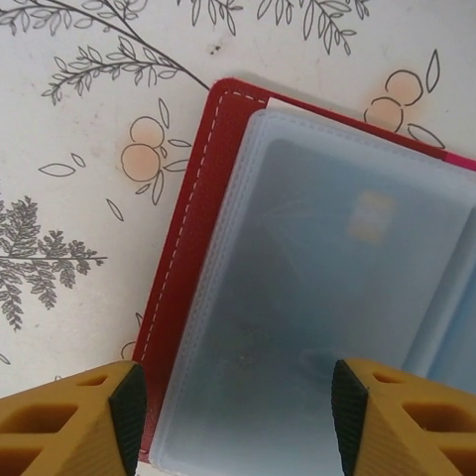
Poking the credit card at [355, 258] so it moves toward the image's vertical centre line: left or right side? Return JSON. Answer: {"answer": "right"}
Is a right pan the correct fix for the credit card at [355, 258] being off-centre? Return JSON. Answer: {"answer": "yes"}
